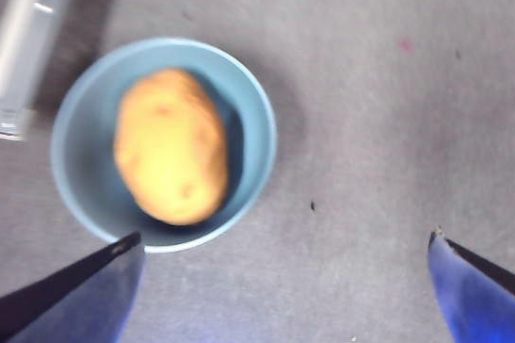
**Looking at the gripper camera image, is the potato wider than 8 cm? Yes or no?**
no

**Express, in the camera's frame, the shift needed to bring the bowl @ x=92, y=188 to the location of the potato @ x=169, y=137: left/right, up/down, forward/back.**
right by 4.7 cm, then up by 3.0 cm, then back by 1.0 cm

